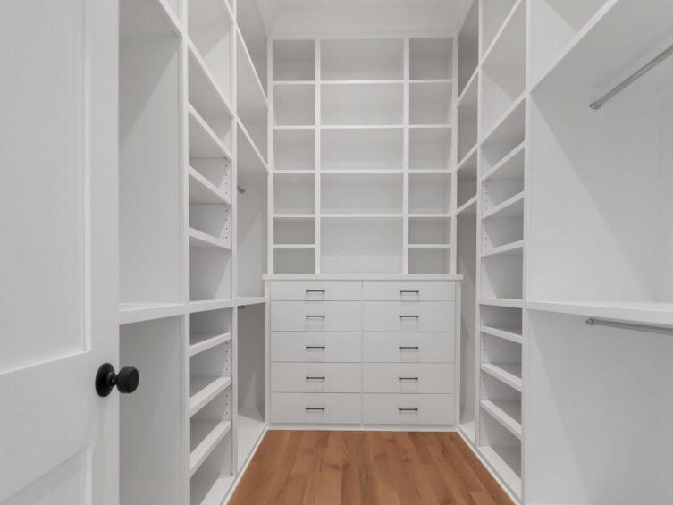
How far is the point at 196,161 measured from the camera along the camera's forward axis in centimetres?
199

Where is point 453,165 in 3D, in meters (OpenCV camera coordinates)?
(0.77, -0.57, 2.95)

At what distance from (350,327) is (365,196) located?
0.99 m

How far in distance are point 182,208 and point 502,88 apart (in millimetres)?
1887

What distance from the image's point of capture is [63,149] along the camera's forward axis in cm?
63

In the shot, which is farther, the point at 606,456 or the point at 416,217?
the point at 416,217

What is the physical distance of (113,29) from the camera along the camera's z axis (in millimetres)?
775

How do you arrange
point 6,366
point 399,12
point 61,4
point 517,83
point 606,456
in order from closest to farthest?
1. point 6,366
2. point 61,4
3. point 606,456
4. point 517,83
5. point 399,12

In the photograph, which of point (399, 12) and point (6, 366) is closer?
point (6, 366)

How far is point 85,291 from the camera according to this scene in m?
0.68

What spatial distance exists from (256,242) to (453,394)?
166 cm

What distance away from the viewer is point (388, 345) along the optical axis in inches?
108

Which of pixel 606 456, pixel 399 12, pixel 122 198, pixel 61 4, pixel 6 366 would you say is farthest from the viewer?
pixel 399 12

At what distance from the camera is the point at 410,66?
3.29 m

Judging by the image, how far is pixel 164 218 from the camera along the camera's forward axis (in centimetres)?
133

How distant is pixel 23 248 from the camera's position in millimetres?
554

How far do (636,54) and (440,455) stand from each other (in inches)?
77.2

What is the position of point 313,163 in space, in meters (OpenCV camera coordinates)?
(-0.17, -0.66, 3.28)

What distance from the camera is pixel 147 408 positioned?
1350 mm

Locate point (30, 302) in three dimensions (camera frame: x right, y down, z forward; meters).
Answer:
(-0.40, 0.06, 0.57)

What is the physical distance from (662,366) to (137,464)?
183cm

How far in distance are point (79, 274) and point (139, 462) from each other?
0.93m
